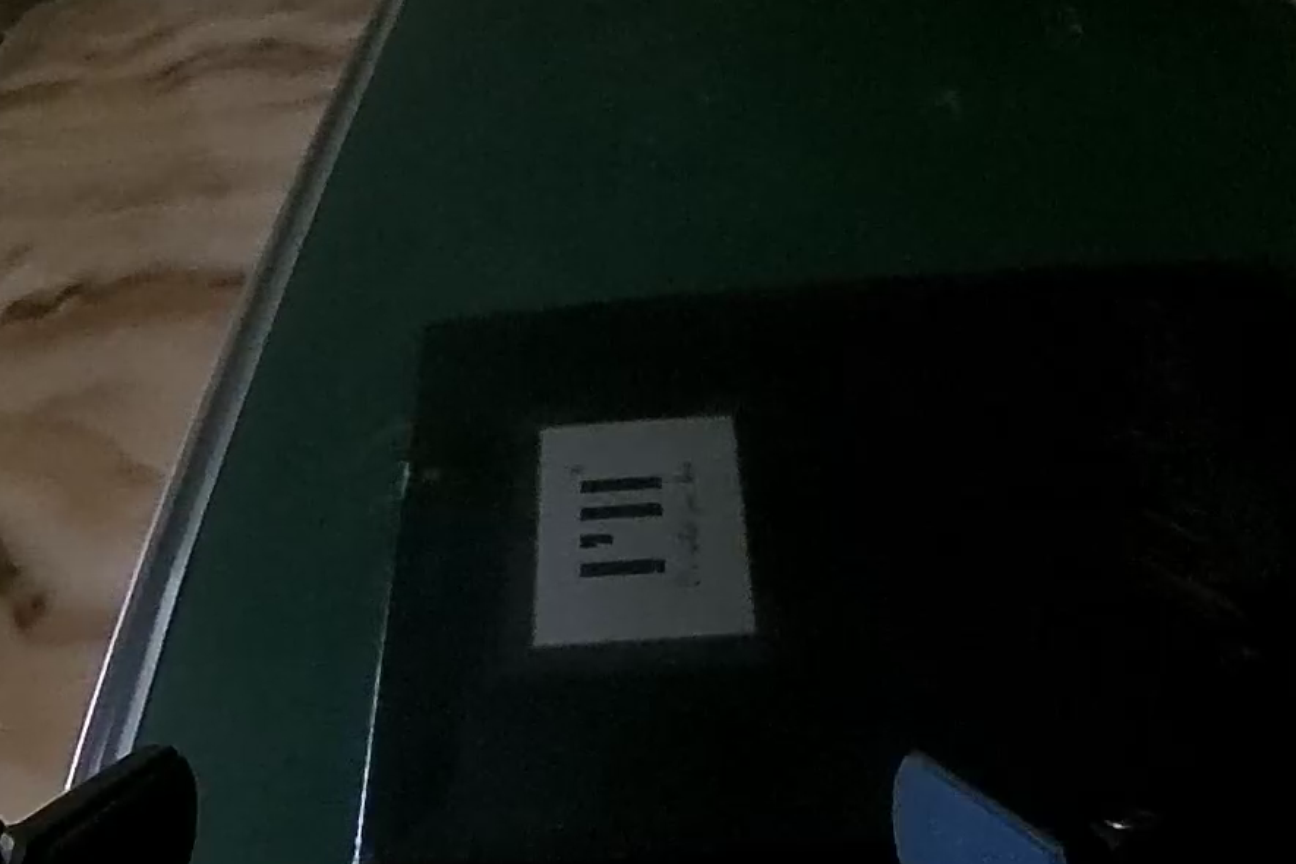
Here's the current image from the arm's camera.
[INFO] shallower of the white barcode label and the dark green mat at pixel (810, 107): the white barcode label
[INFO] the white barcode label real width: 5 centimeters
